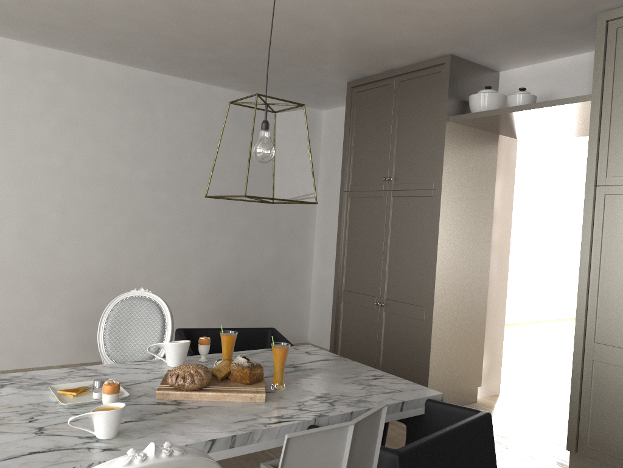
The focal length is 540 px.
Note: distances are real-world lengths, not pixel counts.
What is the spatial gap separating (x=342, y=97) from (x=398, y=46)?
146 centimetres

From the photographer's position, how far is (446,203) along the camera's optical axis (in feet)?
11.7

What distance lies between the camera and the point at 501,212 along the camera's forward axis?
4.04 m

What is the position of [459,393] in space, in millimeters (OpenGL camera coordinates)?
(1032, -1113, -3760)

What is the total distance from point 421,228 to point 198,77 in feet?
7.53

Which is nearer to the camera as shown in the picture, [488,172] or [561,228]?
[488,172]

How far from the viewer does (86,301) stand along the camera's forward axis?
423 centimetres

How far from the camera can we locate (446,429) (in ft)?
5.44

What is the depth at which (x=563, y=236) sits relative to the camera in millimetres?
8401

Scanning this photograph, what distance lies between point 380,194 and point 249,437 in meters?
2.72

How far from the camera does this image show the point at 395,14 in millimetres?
2957

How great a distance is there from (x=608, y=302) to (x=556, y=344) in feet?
13.1

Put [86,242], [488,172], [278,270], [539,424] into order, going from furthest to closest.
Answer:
[278,270]
[86,242]
[488,172]
[539,424]

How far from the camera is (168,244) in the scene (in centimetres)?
461

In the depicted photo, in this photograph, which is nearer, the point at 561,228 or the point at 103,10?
the point at 103,10

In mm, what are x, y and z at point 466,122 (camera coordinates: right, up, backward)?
(1020, 732, -3555)

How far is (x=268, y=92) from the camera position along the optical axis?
192 inches

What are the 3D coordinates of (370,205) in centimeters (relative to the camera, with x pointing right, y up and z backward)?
(45, 22, -413)

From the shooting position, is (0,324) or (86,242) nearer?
(0,324)

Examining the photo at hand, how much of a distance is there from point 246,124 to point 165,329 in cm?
282

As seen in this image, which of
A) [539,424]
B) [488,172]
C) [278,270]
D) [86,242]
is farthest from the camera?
[278,270]

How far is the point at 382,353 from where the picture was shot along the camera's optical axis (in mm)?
3958

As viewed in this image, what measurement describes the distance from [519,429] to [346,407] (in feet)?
6.77
